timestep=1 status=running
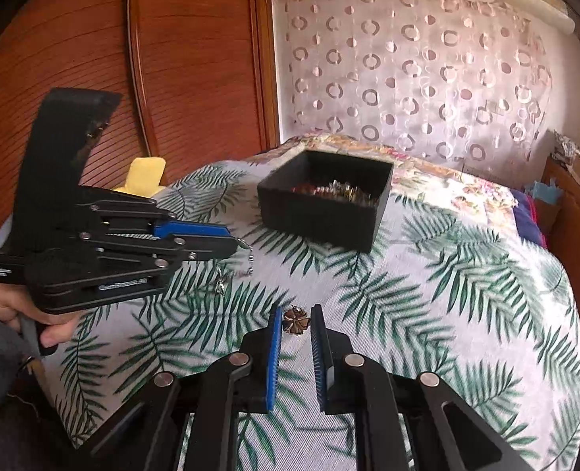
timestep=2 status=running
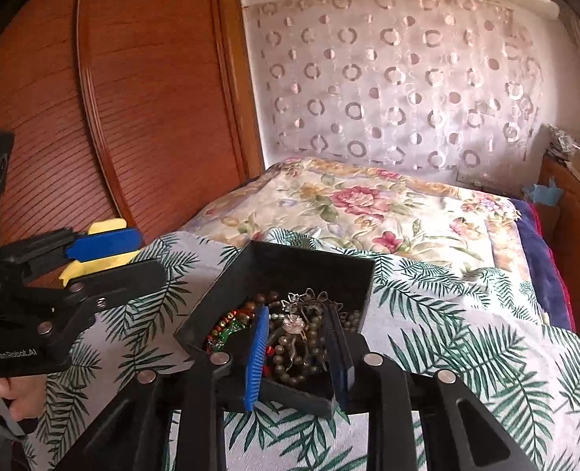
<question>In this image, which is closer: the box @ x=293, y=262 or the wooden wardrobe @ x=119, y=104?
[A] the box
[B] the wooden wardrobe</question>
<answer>A</answer>
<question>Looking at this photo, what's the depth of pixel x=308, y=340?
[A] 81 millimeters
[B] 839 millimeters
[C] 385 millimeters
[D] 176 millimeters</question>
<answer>D</answer>
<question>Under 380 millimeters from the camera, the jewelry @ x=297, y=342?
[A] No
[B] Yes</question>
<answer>B</answer>
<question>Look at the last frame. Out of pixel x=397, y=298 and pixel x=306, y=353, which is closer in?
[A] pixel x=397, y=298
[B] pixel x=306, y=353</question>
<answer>B</answer>
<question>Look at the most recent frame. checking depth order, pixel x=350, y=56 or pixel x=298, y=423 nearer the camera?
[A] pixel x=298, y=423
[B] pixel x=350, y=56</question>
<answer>A</answer>
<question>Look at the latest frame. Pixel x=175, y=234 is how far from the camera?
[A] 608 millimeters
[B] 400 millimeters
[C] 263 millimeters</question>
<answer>B</answer>
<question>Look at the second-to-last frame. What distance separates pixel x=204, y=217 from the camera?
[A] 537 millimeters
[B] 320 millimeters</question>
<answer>B</answer>
